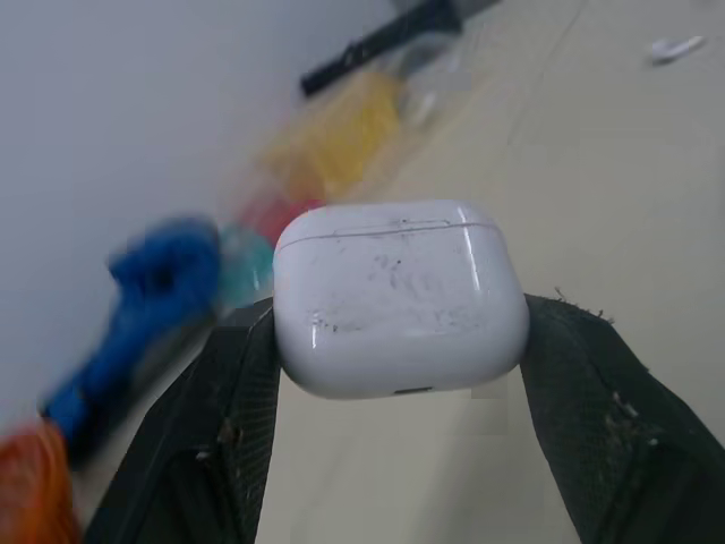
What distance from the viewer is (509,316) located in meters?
0.09

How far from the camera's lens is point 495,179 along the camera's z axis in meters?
0.31

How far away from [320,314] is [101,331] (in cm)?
52.3

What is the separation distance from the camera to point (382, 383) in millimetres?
84

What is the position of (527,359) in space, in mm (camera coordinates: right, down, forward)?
(34, 18, 91)

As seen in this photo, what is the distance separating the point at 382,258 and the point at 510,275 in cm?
2.7

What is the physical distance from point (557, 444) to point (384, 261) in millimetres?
47

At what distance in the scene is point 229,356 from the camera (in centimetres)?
7.2

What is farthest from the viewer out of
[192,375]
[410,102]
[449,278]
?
[410,102]

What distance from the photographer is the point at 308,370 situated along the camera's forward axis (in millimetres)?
83

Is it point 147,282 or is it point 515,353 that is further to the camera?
point 147,282

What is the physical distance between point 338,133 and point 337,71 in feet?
0.57

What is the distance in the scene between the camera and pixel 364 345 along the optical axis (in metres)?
0.08

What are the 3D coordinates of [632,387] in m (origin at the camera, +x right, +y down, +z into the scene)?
(0.039, 0.016, 0.063)

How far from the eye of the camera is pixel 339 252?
0.09 meters

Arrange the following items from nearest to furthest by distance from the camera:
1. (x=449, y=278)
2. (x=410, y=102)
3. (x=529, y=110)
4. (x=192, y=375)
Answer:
1. (x=192, y=375)
2. (x=449, y=278)
3. (x=529, y=110)
4. (x=410, y=102)

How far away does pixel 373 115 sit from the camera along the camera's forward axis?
0.51 meters

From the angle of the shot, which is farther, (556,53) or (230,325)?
(556,53)

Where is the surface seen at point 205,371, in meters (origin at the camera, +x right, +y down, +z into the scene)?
(-0.024, 0.015, 0.068)

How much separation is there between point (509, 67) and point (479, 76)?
36 millimetres

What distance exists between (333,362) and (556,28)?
518mm

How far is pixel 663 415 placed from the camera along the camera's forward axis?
6.0 centimetres

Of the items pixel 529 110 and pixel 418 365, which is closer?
pixel 418 365
